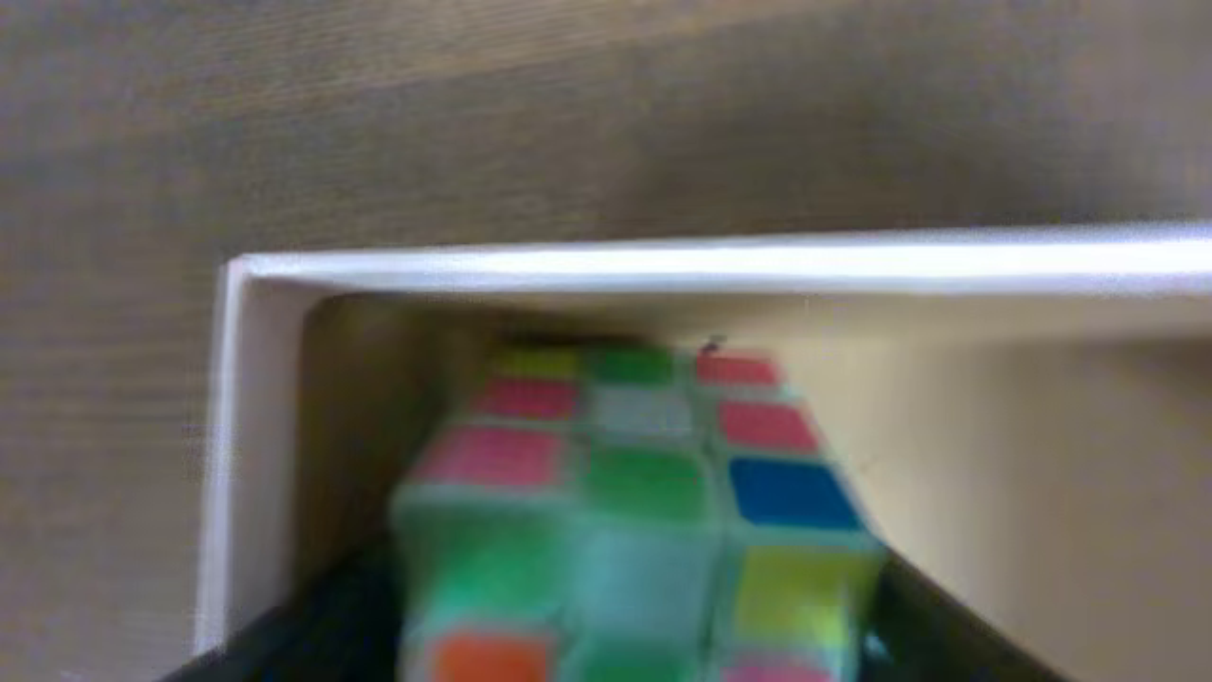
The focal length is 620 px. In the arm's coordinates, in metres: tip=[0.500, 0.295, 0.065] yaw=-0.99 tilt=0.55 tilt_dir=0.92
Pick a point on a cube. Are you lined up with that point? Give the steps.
Cube: pixel (650, 538)
Where the gripper would land: (599, 564)
Offset right in the image ≈ 0.011 m
Offset up in the image ≈ 0.011 m
Image right, in the arm's axes = (cos(yaw), sin(yaw)) = (cos(-0.99), sin(-0.99)) = (0.549, -0.836)
Image up, in the arm's axes = (-sin(yaw), cos(yaw)) = (0.836, 0.549)
Move = offset right × image right + offset up × image up = 0.011 × (0.549, -0.836) + 0.011 × (0.836, 0.549) = (0.015, -0.003) m
Goal = tip + move = (0.500, 0.295) + (0.015, -0.003) = (0.515, 0.292) m
Distance to move = √(0.015² + (-0.003)²) = 0.015 m
Lined up (within 0.02 m)? 0.015 < 0.02, so yes
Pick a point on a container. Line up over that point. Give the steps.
Container: pixel (991, 353)
Where the gripper would land: (599, 564)
Offset right in the image ≈ 0.083 m
Offset up in the image ≈ 0.037 m
Image right, in the arm's axes = (cos(yaw), sin(yaw)) = (cos(-0.99), sin(-0.99)) = (0.549, -0.836)
Image up, in the arm's axes = (-sin(yaw), cos(yaw)) = (0.836, 0.549)
Move = offset right × image right + offset up × image up = 0.083 × (0.549, -0.836) + 0.037 × (0.836, 0.549) = (0.076, -0.049) m
Goal = tip + move = (0.500, 0.295) + (0.076, -0.049) = (0.576, 0.246) m
Distance to move = √(0.076² + (-0.049)²) = 0.090 m
Lined up already (within 0.02 m)? 0.090 ≥ 0.02, so no
